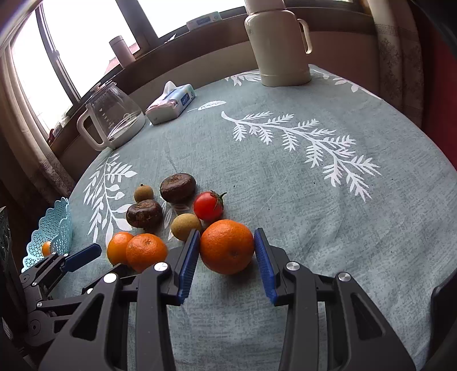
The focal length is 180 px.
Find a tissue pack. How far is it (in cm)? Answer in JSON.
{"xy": [168, 106], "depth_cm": 37.4}
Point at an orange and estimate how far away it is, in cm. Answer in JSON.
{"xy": [227, 241], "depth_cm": 10.8}
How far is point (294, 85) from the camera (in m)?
0.318
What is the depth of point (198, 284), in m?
0.127
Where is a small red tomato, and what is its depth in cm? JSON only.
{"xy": [208, 204], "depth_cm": 15.6}
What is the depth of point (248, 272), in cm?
12.2
